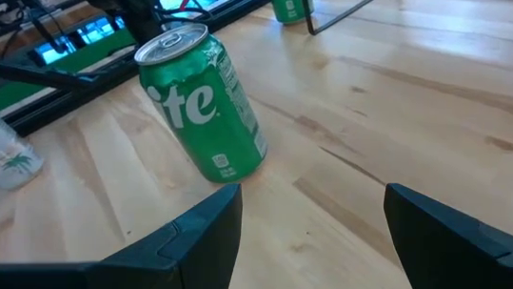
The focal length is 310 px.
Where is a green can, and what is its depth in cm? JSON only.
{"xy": [189, 81], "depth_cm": 20.3}
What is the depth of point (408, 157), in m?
0.243
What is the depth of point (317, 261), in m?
0.201
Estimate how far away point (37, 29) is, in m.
1.182
